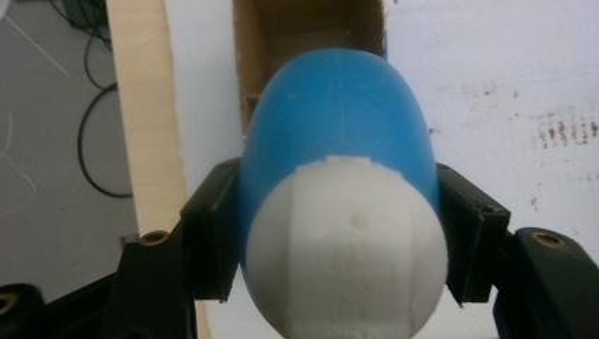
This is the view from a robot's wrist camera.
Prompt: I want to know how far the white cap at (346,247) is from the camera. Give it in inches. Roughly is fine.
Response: 2 inches

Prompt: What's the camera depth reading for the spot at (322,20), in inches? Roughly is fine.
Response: 13 inches

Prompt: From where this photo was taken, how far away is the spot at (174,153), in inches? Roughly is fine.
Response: 16 inches

